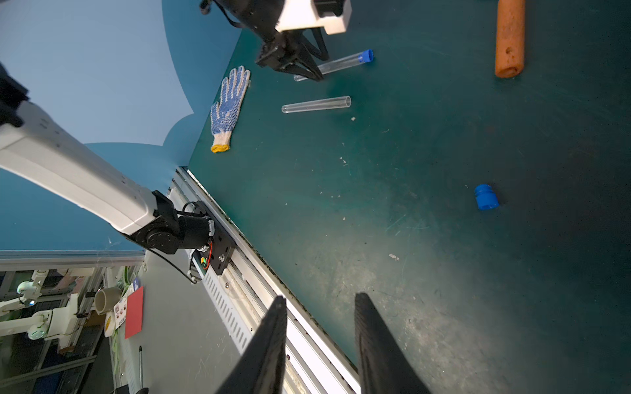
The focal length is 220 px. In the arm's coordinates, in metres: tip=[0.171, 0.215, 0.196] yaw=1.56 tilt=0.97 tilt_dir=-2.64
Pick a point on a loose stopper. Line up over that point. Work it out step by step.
Loose stopper: pixel (486, 197)
Where the gripper would land: (419, 285)
Gap right in the image ~ 0.073 m
Gap up in the image ~ 0.076 m
Image right, in the arm's axes = (cos(yaw), sin(yaw)) = (cos(1.56), sin(1.56)) = (0.011, 1.000)
Image up, in the arm's axes = (-sin(yaw), cos(yaw)) = (-1.000, 0.011)
Move = gap right * image right + gap up * image up = 0.073 * (0.011, 1.000) + 0.076 * (-1.000, 0.011) = (-0.075, 0.074) m
Goal = tip + move = (0.171, 0.215) + (-0.075, 0.074) = (0.096, 0.289) m
Length of the move = sqrt((-0.075)**2 + 0.074**2) = 0.105 m
Lined up to begin with (within 0.02 m)? 0.105 >= 0.02, so no
